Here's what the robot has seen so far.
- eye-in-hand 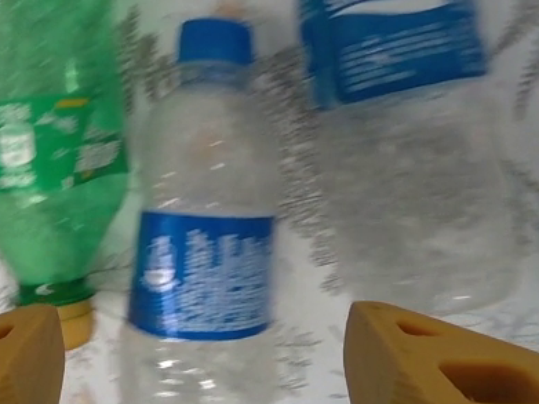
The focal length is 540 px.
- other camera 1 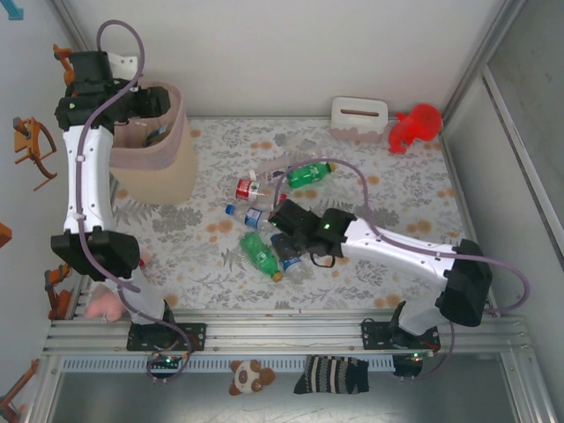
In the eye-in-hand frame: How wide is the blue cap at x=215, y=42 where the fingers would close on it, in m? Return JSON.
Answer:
{"answer_m": 0.015}
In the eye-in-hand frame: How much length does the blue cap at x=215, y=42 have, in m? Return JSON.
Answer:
{"answer_m": 0.027}
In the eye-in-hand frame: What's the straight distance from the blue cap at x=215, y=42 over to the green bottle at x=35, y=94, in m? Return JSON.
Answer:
{"answer_m": 0.068}
